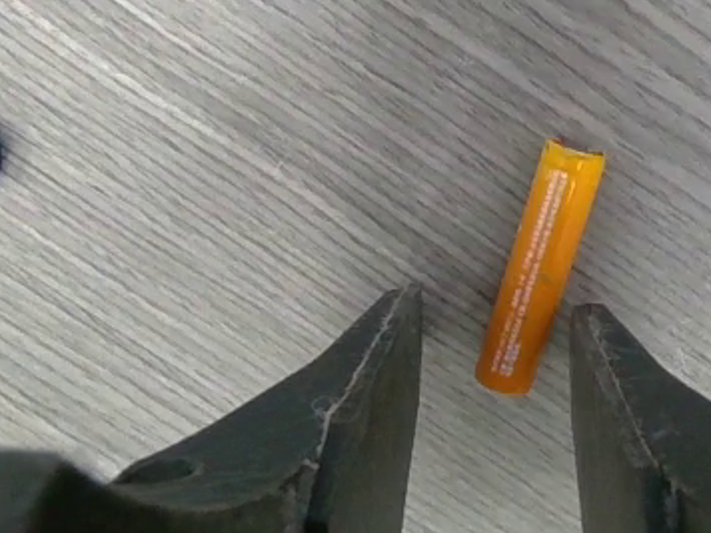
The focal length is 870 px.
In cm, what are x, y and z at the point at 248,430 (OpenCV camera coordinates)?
(-1.0, 1.6, 9.1)

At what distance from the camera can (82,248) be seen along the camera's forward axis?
6.33 inches

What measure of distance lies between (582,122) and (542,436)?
0.190 feet

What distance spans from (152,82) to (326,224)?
37 millimetres

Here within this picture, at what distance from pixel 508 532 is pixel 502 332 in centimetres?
4.2

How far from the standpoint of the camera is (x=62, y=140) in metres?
0.156

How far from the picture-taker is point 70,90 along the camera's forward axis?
15.3cm

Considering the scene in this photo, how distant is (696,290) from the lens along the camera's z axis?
14.4 centimetres

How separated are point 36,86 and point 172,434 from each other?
66 millimetres

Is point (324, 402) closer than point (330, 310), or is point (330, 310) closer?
point (324, 402)

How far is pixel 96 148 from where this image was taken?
0.509ft

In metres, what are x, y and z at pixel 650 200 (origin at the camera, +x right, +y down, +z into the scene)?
(0.050, -0.011, 0.141)

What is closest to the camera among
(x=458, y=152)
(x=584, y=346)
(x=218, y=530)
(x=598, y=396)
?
(x=218, y=530)

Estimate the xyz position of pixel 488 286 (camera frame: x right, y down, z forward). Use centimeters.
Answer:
(2.4, 0.3, 15.0)

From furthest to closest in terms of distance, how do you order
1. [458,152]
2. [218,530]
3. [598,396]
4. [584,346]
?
[458,152] → [584,346] → [598,396] → [218,530]

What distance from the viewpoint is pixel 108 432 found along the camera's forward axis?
0.560 feet

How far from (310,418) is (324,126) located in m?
0.067

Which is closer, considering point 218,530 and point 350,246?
point 218,530

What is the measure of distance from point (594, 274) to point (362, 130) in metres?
0.047

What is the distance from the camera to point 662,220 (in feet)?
0.464

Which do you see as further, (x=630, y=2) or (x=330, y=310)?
(x=330, y=310)

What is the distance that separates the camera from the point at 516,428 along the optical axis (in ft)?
0.514

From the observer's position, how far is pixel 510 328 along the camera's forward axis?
0.479 feet
